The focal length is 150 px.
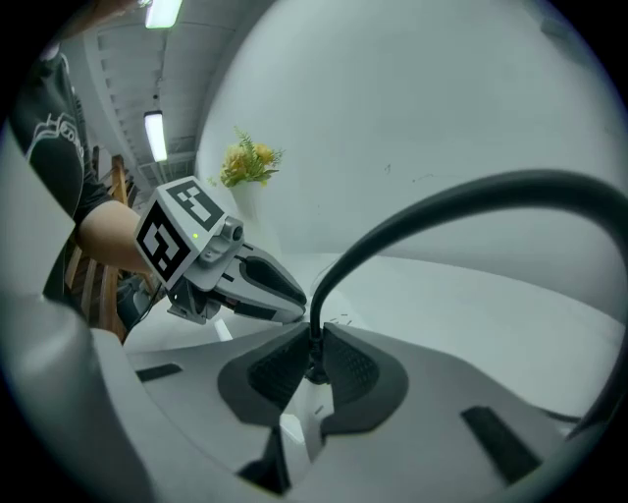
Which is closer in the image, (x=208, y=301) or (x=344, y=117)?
(x=208, y=301)

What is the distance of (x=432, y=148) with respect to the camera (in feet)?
0.719

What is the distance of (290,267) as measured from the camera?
1.357 feet

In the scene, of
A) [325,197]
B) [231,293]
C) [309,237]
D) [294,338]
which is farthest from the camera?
[309,237]

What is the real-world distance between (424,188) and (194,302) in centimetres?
42.1

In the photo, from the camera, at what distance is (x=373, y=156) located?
0.311 metres

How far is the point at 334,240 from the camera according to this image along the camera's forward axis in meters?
0.482

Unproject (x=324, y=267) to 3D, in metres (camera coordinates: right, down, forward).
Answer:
(0.023, 0.044, 0.374)

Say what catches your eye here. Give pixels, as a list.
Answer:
- soft cord (413, 221)

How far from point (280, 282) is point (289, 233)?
470 mm

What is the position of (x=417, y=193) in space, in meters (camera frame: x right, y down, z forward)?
(0.223, -0.125, 0.274)

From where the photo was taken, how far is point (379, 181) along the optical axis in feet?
1.064

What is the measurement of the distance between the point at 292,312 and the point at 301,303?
0.022 m

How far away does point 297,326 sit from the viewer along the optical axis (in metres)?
0.100

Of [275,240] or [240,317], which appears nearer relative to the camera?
[240,317]

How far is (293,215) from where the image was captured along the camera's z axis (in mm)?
585

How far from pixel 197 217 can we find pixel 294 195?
18.48 inches

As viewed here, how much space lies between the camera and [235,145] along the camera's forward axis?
26.1 centimetres
